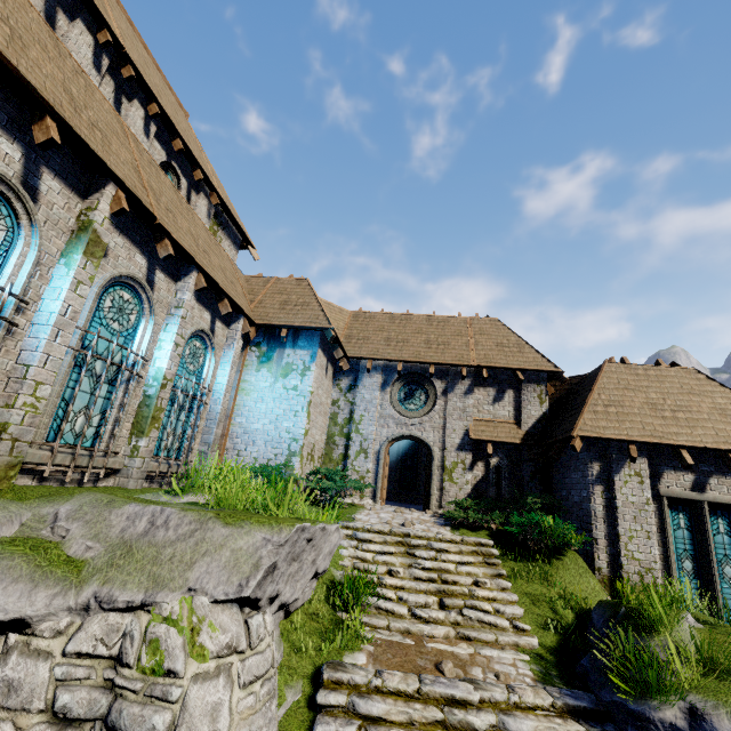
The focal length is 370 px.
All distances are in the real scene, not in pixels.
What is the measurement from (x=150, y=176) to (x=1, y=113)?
4.10 m

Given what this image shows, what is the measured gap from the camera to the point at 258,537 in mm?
4125

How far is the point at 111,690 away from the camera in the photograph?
3193 mm

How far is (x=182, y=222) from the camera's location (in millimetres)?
10602

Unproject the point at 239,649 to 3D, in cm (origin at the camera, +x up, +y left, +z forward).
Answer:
(-269, 120, 346)

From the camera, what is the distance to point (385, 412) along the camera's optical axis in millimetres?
15359

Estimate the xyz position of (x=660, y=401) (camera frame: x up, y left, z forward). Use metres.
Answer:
(-1.18, -9.66, 11.95)

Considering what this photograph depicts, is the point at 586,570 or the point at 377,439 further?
the point at 377,439

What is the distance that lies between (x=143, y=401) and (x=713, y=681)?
39.3ft

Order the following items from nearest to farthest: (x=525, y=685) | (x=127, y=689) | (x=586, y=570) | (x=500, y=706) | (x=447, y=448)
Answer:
(x=127, y=689), (x=500, y=706), (x=525, y=685), (x=586, y=570), (x=447, y=448)

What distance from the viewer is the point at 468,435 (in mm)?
14508

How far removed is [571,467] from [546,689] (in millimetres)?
7322

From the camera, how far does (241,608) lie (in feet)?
12.3

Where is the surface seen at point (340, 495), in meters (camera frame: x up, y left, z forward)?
(-4.31, 0.82, 12.16)

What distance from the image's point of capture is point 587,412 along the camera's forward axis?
11.7 meters

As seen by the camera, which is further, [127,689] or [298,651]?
[298,651]

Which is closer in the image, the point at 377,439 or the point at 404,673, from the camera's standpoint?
the point at 404,673

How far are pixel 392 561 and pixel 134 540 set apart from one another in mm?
7091

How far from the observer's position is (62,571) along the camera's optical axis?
359 centimetres

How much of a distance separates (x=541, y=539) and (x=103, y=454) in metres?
11.6

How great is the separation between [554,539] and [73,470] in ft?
39.2

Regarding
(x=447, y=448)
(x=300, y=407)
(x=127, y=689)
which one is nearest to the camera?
(x=127, y=689)

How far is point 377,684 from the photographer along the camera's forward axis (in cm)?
605
